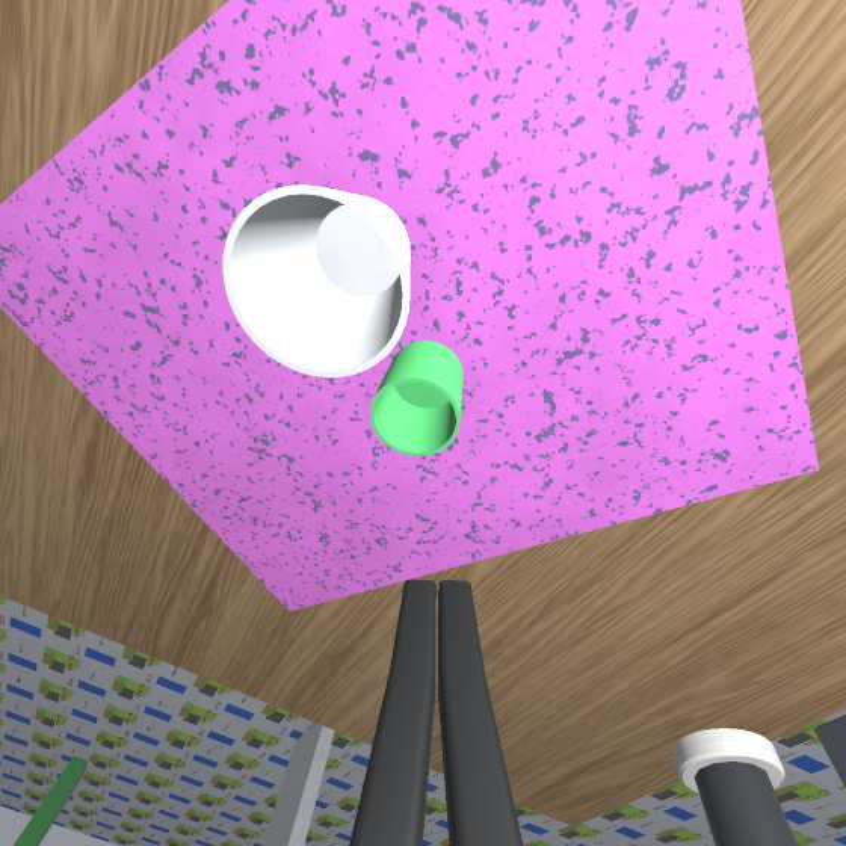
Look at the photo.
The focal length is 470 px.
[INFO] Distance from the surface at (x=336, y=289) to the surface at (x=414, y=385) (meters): 0.07m
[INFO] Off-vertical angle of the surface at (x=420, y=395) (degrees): 90 degrees
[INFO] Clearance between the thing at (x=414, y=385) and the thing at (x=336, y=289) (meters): 0.02m
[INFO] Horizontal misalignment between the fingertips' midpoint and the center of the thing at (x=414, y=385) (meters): 0.02m
